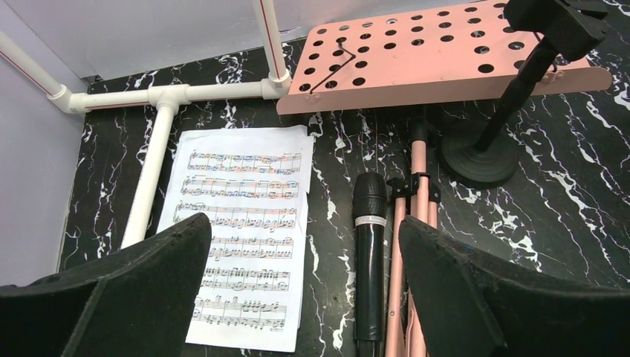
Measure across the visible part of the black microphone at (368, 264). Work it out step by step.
Real size ~ 3.1 cm
Opposite edges: (356, 264), (382, 264)
Size in pixels = 382 - 356 = 26 px
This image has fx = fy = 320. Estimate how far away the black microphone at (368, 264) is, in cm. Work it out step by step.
Distance from the camera = focal length * real size / size in pixels = 320 * 3.1 / 26 = 38.2 cm
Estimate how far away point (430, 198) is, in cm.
40.6
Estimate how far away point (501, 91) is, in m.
0.38
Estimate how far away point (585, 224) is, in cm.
40.4
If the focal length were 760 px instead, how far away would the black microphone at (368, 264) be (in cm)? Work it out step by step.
Distance from the camera = focal length * real size / size in pixels = 760 * 3.1 / 26 = 90.6 cm
